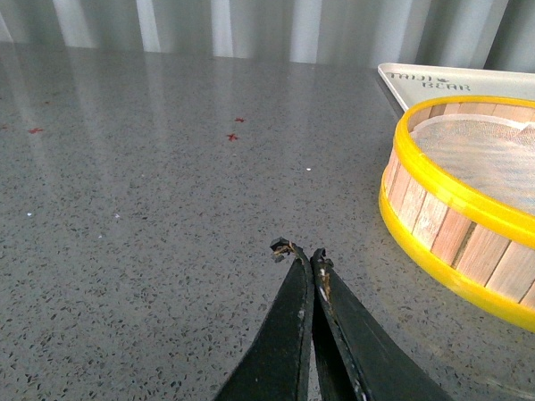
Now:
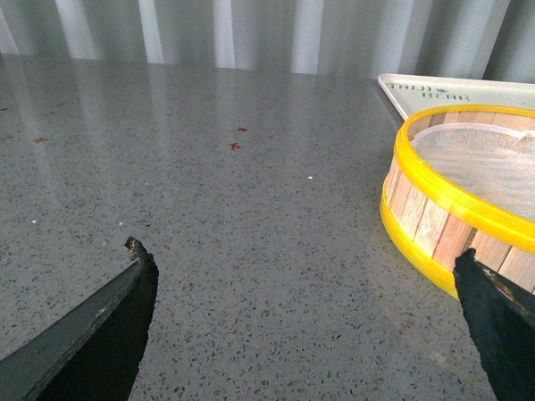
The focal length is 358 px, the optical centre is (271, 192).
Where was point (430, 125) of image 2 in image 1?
[430, 116]
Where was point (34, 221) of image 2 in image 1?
[29, 214]
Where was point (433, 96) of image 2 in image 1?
[434, 85]
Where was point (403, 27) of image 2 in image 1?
[404, 15]
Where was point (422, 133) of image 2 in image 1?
[421, 124]
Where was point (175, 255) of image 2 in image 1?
[172, 248]
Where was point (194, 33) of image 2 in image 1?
[191, 21]
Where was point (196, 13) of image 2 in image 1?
[193, 1]
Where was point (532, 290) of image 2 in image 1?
[531, 284]
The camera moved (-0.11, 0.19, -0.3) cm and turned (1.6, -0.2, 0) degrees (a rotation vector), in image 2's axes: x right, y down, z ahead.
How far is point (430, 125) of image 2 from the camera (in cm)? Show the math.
Match in image 1: (430, 116)
Lens distortion: small
With the camera's turn undone = (430, 116) rotated by (-1.6, 0.2, 0) degrees = (431, 126)
Shift in x = 431 − 430 = 1 px, too small to triangulate
Depth by eye ≈ 33.9 cm
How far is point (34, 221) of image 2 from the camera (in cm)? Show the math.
Match in image 1: (29, 214)
Lens distortion: small
With the camera's turn undone = (29, 214) rotated by (-1.6, 0.2, 0) degrees = (30, 224)
Shift in x = 30 − 34 = -4 px, too small to triangulate
Depth by eye ≈ 27.7 cm
